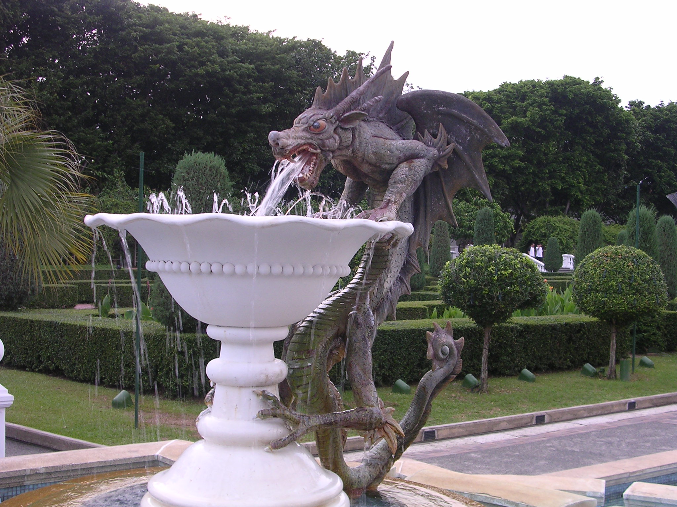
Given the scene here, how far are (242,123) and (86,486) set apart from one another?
19.4m

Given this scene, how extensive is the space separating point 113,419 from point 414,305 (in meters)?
6.41

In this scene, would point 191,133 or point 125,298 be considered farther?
point 191,133

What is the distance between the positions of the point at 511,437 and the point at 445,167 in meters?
5.05

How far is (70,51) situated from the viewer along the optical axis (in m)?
20.7

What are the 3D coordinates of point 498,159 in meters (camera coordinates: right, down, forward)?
(7.79, -4.55, 31.16)

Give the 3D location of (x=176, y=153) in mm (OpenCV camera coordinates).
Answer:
(-5319, -3276, 21109)

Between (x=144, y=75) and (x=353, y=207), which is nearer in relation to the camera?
(x=353, y=207)

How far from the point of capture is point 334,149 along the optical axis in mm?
3256

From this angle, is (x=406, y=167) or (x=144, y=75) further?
(x=144, y=75)

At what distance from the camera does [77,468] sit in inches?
151

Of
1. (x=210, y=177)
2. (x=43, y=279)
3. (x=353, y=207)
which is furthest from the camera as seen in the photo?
(x=43, y=279)

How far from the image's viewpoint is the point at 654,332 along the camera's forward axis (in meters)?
13.5

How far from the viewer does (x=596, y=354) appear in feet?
38.5

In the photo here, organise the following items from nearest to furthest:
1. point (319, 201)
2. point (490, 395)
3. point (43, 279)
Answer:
1. point (490, 395)
2. point (43, 279)
3. point (319, 201)

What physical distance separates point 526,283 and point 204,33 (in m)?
17.3

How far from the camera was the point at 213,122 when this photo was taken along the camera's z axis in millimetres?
21734

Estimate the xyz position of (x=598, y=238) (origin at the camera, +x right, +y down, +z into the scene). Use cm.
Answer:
(691, -39, 1706)

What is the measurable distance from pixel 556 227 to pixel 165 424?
1010 inches

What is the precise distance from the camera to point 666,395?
31.8 ft

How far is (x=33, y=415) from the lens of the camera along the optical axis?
7.38 metres

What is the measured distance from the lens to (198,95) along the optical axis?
22266 mm

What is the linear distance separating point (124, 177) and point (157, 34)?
507cm
